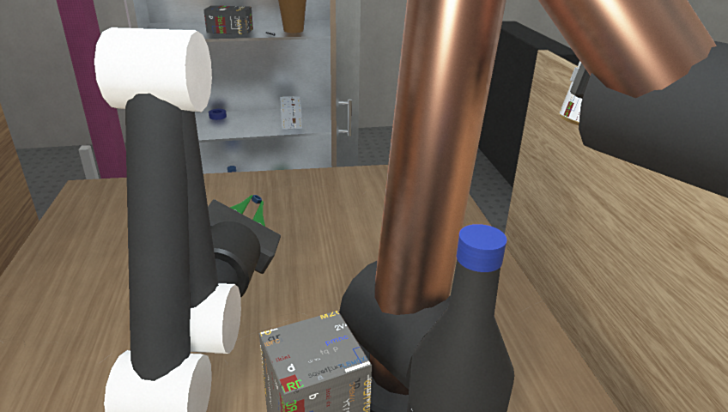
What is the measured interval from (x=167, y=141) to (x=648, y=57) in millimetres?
346

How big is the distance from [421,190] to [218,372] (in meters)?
0.351

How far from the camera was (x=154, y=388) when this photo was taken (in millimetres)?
422

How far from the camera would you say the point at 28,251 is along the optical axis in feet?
2.729

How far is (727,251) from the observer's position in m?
0.642

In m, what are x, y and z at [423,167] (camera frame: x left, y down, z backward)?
(-0.050, -0.032, -0.442)

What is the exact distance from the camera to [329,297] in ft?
2.462

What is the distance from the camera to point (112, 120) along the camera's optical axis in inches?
94.05

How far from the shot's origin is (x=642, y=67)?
357mm

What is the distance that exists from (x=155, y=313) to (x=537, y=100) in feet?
2.948

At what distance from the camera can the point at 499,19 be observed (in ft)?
1.325

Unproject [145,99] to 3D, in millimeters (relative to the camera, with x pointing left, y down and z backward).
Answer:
(163, -79, -396)

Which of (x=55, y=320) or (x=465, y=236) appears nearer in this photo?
(x=465, y=236)

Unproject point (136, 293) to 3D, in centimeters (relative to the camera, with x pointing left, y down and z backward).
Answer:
(17.9, 6.9, -41.9)

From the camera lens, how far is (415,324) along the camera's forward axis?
0.499 m

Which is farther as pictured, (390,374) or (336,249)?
(336,249)

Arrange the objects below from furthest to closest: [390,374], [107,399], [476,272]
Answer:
1. [390,374]
2. [107,399]
3. [476,272]

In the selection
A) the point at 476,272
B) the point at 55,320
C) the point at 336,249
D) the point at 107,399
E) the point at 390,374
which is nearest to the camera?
the point at 476,272

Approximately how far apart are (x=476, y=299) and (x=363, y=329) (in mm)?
216

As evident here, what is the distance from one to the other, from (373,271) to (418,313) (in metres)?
0.075

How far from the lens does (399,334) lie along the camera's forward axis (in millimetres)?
505

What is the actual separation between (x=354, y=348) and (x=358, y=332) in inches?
5.27
